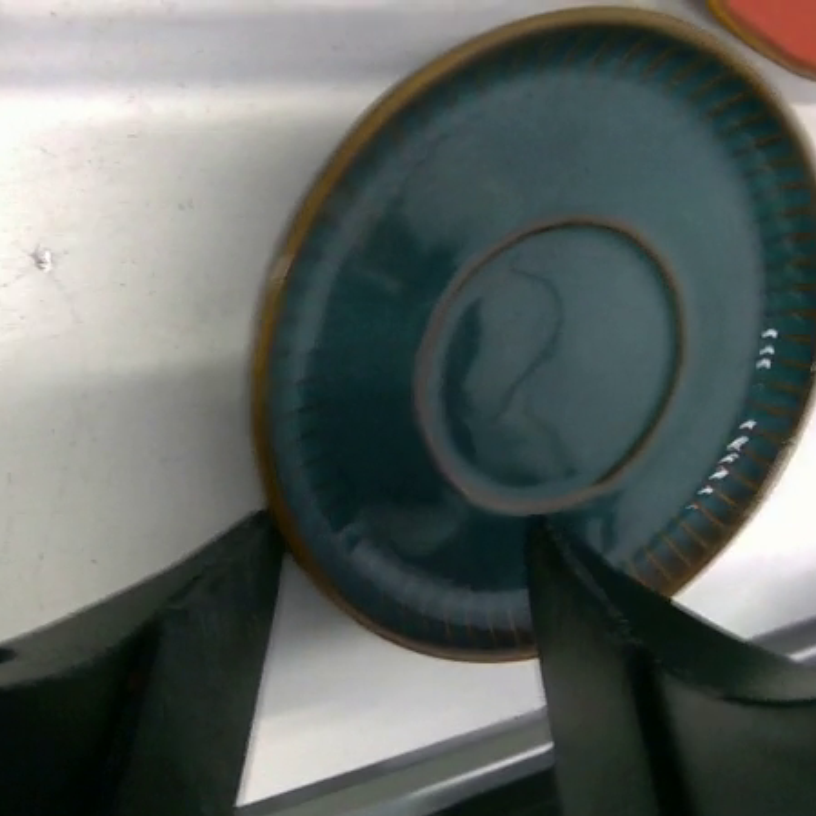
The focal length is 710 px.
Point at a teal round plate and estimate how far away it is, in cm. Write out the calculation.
Position in the image: (551, 286)
Opposite edges: (362, 620), (719, 48)
Size in pixels = sqrt((719 - 362)^2 + (620 - 48)^2) = 674 px
True size ≈ 13.6 cm
Distance = focal length * true size / size in pixels = 710 * 13.6 / 674 = 14.3 cm
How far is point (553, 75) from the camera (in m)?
0.129
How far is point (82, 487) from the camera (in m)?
0.132
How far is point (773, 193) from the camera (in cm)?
15.7
